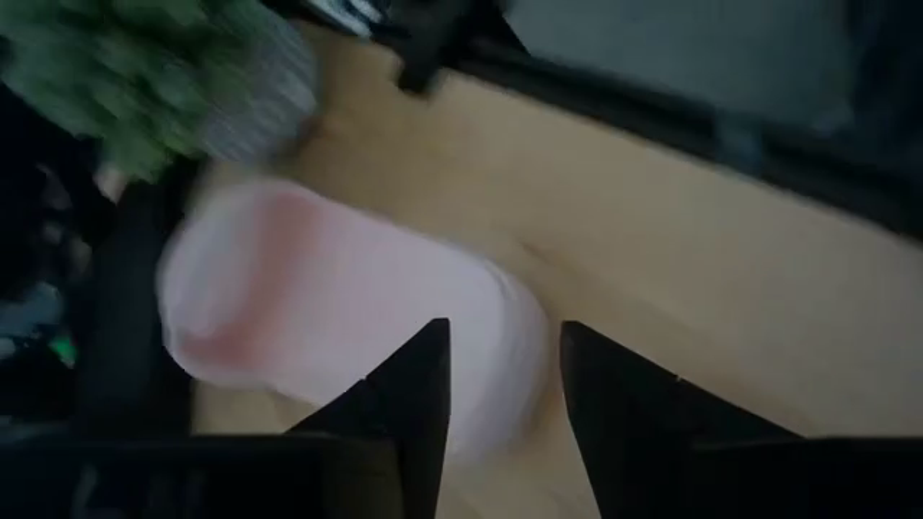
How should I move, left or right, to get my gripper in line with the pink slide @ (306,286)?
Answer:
That's left.
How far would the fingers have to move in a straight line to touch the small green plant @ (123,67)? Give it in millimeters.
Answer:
I estimate 225 mm.
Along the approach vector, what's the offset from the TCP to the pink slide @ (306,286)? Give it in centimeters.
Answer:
10.3 cm forward.
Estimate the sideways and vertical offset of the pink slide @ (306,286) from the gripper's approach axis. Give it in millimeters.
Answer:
It's 84 mm left and 28 mm down in the gripper's frame.
